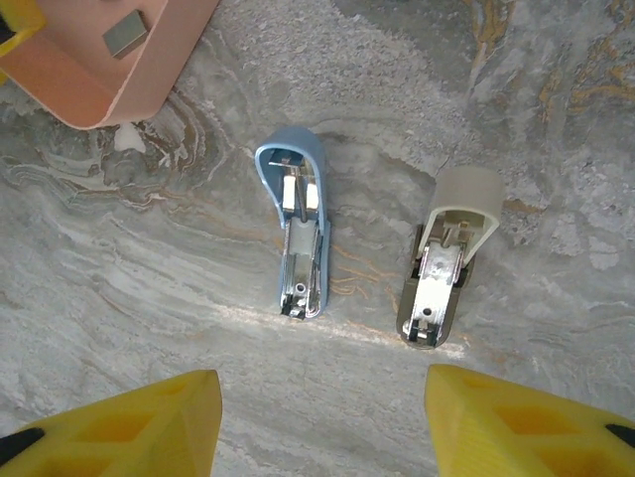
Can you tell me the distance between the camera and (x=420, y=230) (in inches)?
7.58

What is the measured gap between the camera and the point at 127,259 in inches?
9.76

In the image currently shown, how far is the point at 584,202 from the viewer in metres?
0.174

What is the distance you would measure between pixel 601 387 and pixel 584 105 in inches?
5.35

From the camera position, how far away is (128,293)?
254mm

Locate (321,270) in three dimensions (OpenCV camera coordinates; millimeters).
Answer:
(2, 17, 208)

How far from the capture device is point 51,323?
0.919 ft

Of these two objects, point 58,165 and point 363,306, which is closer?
point 363,306

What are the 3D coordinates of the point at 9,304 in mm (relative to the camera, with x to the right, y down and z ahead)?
(-231, 49, 287)

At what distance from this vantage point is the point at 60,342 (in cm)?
28.2

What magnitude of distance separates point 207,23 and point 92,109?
0.075m

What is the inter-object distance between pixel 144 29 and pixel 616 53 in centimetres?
22.0

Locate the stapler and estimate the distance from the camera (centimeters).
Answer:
(298,238), 19.7 centimeters

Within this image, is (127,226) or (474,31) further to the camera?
(127,226)

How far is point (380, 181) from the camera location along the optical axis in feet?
0.640

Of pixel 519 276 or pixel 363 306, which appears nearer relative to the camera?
pixel 519 276

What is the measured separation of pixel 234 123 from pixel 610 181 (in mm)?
182

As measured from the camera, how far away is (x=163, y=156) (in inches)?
8.80
